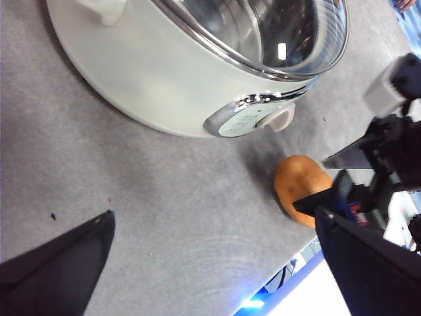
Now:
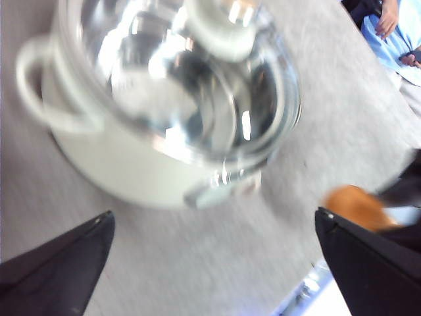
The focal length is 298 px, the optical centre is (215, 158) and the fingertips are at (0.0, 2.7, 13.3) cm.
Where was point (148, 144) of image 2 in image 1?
[180, 25]
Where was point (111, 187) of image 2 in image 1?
[123, 106]
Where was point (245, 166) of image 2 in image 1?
[282, 89]
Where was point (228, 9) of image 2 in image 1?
out of view
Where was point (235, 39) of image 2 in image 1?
out of view
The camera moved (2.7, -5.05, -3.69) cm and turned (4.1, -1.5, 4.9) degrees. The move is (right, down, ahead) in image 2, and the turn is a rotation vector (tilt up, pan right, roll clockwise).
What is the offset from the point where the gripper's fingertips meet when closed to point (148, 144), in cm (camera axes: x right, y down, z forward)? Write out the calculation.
Same point in image 1: (180, 25)
Lens distortion: small
With the camera's turn undone = (180, 25) rotated by (-4.1, 1.5, -4.9) degrees = (179, 53)
Shift in y = 53 - 144 = -91 px
Pixels from centre = 53 - 158 = -105 px
Depth = (focal length * move down - pixels from centre * move ahead) / shift = (298 * (-5.05) - (-105) * (-3.69)) / (-91) = (-1504.9 - 387.45) / (-91) = -1892.35 / (-91) = 20.8 cm
Right of the camera = (x - centre x) * depth / focal length = (148 - 215) * 20.8 / 298 = -4.7 cm
Down from the camera = (y - centre y) * depth / focal length = (144 - 158) * 20.8 / 298 = -1.0 cm
From the fingertips = (right, down, depth) - fingertips = (-4.7, -1.0, 20.8) - (0.0, 2.7, 13.3) = (-4.7, -3.7, 7.5) cm
Would closing now pinch that exact spot? no
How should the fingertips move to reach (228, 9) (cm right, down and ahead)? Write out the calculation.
Same point in image 1: out of view, so can't triangulate
Estimated depth: about 22.6 cm
Right of the camera = (x - centre x) * depth / focal length = (228 - 215) * 22.6 / 298 = 1.0 cm
Down from the camera = (y - centre y) * depth / focal length = (9 - 158) * 22.6 / 298 = -11.3 cm
From the fingertips = (right, down, depth) - fingertips = (1.0, -11.3, 22.6) - (0.0, 2.7, 13.3) = (1.0, -14.0, 9.3) cm
Would closing now pinch that exact spot? no
